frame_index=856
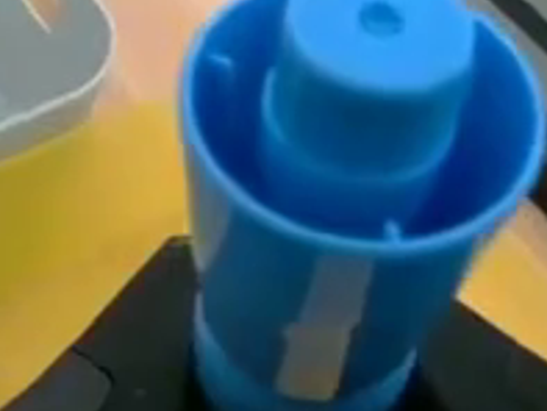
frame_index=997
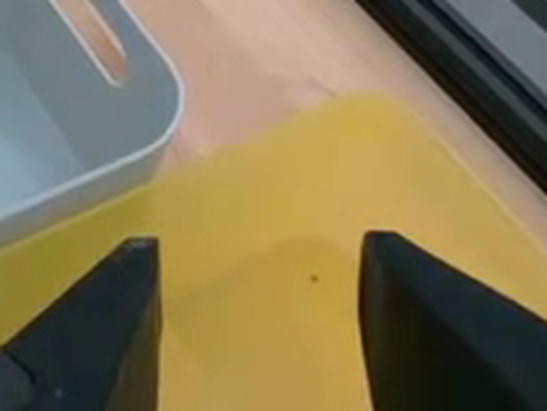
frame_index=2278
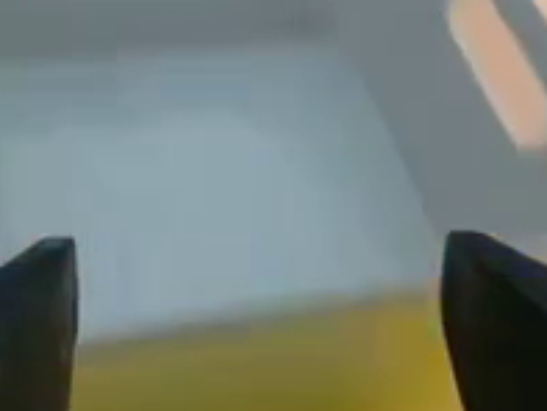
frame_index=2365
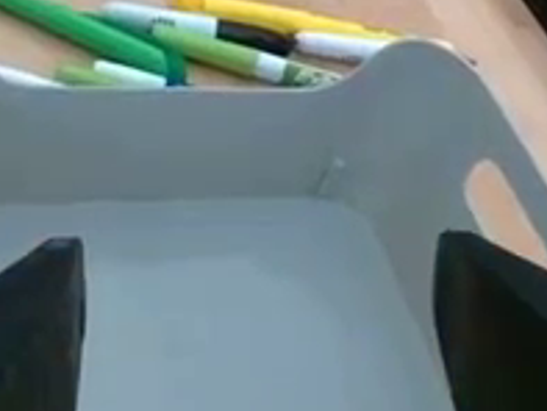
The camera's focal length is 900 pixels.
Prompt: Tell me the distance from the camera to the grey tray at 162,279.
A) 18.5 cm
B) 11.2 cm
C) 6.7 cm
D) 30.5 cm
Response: D

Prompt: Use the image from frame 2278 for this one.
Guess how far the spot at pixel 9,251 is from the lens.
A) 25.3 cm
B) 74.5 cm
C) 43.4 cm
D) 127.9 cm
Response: A

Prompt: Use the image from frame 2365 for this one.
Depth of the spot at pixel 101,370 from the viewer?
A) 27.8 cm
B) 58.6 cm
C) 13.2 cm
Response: A

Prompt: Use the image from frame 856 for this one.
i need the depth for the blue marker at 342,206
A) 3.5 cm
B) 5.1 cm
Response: B

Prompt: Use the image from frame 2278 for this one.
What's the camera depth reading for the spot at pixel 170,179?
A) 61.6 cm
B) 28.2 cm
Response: B

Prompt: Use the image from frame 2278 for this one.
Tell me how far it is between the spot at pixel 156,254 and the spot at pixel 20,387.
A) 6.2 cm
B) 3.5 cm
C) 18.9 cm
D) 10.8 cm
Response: C

